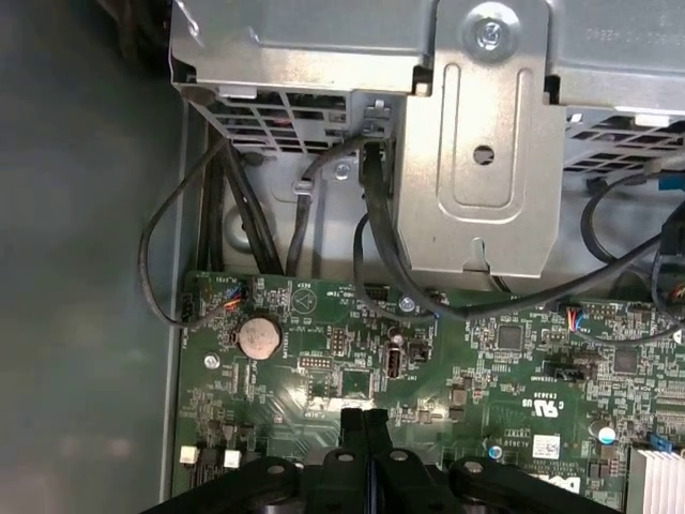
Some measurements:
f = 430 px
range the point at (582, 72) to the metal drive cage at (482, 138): 3.8 centimetres
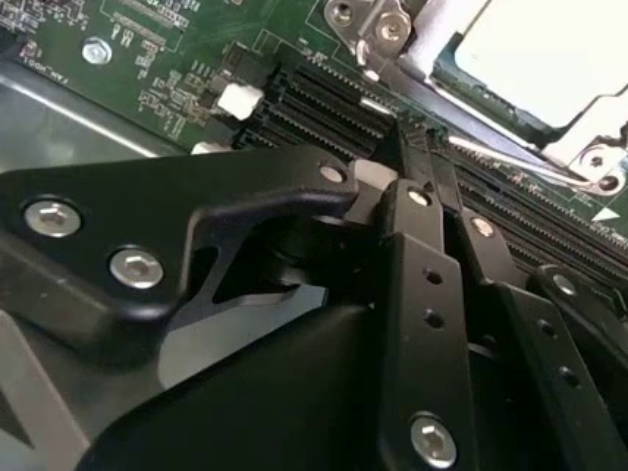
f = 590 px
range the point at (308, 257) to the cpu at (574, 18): 8.7 centimetres
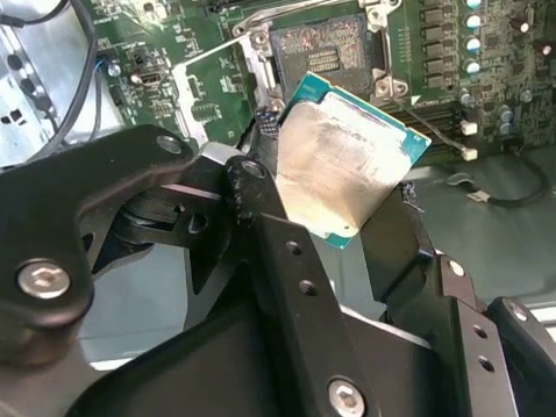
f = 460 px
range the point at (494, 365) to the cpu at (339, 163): 7.6 centimetres
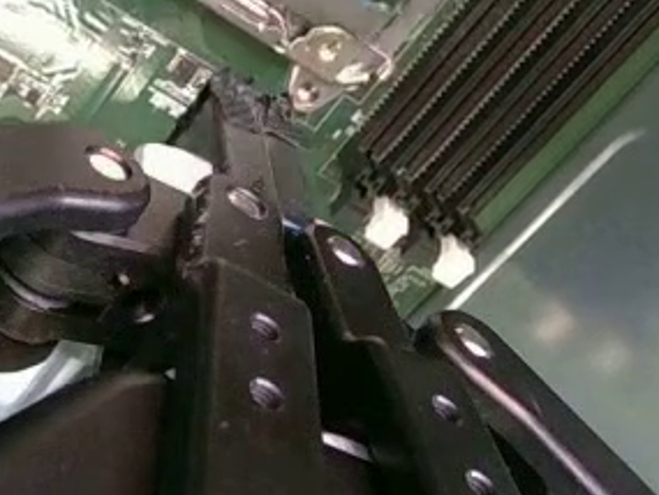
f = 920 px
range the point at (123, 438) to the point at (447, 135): 15.2 centimetres
